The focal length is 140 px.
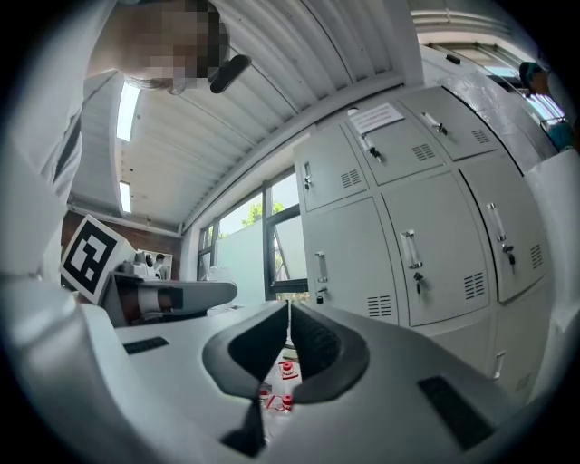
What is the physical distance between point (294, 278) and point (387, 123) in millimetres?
1477

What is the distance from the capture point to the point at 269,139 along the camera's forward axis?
1.528m

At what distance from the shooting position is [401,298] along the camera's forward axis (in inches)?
11.72

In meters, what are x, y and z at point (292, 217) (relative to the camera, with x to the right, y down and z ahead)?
(0.009, -0.173, 1.629)

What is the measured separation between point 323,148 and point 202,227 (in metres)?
3.746

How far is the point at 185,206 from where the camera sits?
8.904 feet

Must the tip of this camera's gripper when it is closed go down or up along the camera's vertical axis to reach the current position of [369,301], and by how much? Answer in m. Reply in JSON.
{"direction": "down", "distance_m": 0.152}

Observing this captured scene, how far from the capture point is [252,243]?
6.353 ft

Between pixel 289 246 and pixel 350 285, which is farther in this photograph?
pixel 289 246

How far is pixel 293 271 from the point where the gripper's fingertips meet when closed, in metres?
1.456

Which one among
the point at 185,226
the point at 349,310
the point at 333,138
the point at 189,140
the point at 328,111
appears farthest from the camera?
the point at 185,226

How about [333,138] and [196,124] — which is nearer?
[333,138]

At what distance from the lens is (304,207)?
0.570 meters

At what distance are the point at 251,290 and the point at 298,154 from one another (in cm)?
173.7

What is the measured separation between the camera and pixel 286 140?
57.95 inches

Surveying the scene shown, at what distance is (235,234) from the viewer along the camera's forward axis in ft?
7.485

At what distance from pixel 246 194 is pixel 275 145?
1.018m

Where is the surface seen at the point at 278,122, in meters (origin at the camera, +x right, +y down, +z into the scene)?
(-0.158, -1.347, 1.415)

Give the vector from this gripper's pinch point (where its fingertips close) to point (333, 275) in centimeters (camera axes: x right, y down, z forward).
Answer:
(14.6, 9.3, 32.9)

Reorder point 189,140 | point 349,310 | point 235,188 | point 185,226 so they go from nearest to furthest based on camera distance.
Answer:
point 349,310 → point 189,140 → point 235,188 → point 185,226

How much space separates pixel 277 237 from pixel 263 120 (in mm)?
1464

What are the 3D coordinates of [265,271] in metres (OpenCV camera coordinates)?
(-0.312, 0.461, 1.562)

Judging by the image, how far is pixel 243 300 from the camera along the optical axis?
1.823 meters

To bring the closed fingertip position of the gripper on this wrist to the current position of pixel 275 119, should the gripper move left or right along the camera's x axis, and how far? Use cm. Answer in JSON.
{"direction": "left", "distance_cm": 19.1}

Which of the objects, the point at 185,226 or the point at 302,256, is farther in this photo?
the point at 185,226

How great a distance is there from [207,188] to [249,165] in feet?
3.883

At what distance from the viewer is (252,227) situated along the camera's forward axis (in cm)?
201.5
